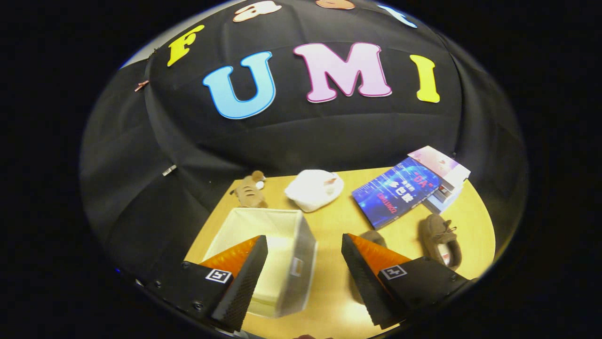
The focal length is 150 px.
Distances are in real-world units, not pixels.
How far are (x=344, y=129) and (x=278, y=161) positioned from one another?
0.359 metres

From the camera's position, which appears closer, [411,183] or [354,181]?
[411,183]

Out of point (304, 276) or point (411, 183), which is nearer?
point (304, 276)

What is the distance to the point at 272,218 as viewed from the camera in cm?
34.9

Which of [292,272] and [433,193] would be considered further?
[433,193]

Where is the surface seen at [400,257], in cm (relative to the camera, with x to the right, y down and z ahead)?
(7.1, 7.0, 8.4)

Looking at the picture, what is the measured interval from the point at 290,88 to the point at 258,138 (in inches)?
11.83

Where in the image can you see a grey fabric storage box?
(270, 256)

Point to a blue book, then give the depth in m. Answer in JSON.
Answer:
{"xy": [396, 190], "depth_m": 0.417}

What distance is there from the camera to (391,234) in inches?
14.35

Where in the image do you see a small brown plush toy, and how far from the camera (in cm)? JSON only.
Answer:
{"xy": [248, 189], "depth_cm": 58.8}

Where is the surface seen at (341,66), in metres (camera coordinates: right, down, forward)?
(0.142, -0.488, 0.443)

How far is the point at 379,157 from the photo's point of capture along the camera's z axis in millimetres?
687

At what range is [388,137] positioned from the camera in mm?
621

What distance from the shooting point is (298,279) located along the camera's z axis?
229 mm

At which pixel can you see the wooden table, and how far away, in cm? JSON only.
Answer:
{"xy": [338, 221], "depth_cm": 45.4}

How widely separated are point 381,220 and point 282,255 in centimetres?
29.5

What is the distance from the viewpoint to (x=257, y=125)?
2.077 feet

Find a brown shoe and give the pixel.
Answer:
[440,240]

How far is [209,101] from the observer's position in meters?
0.549

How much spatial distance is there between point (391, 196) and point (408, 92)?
0.541 m

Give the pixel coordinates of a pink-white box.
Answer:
(444, 175)

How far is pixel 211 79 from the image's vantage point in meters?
0.473
